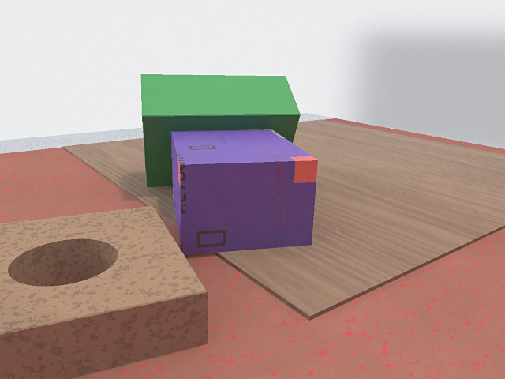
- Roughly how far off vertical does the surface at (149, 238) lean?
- ~90°.
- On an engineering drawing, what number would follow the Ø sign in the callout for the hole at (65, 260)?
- ~4 cm.
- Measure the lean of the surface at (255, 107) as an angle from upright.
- ~59°.
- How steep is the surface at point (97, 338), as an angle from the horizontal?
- ~90°.
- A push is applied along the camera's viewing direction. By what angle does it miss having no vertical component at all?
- ~18°.
